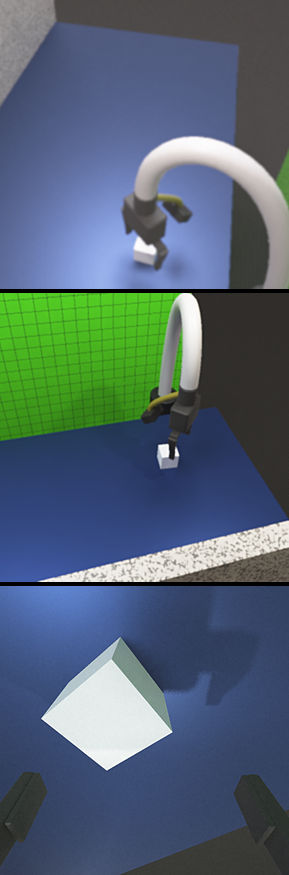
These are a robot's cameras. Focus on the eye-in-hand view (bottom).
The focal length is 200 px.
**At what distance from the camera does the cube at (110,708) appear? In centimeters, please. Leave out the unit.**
9

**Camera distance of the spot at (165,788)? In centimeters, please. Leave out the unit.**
19

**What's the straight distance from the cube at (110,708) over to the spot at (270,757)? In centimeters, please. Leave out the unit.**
15

